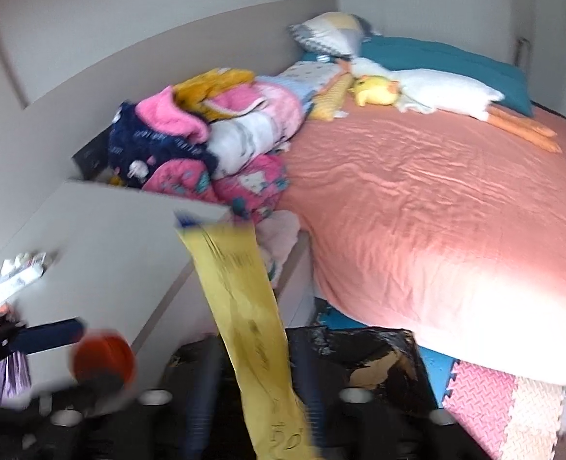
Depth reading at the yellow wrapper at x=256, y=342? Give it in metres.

0.097 m

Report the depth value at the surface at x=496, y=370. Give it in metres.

0.742 m

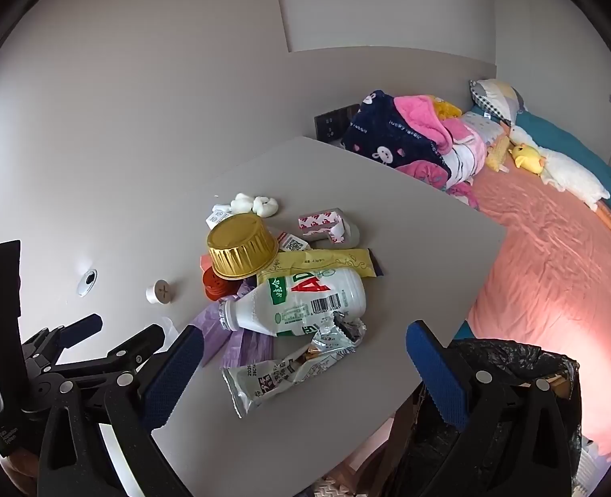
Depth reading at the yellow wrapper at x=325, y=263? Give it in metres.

0.256 m

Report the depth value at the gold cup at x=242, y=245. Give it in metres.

0.235 m

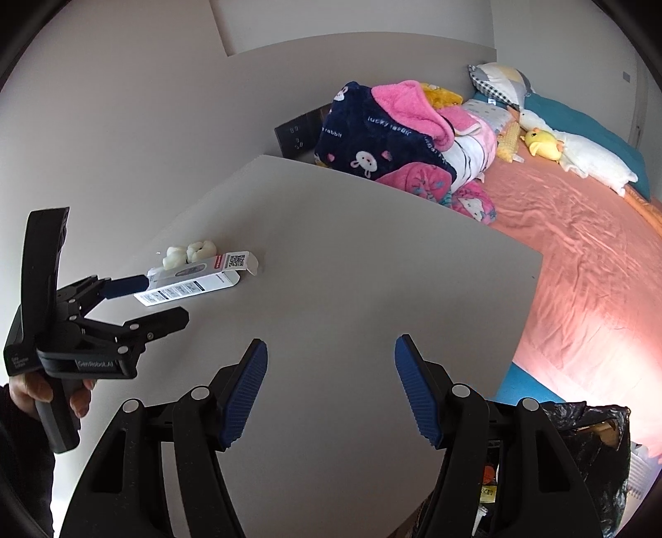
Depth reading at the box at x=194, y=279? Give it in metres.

0.232 m

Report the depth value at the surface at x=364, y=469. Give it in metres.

0.134 m

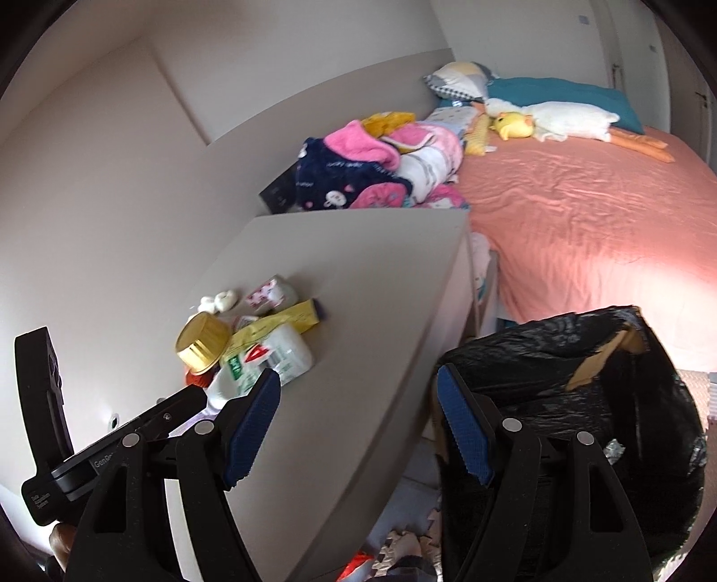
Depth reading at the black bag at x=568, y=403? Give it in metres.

0.360 m

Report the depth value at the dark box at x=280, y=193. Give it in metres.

0.648 m

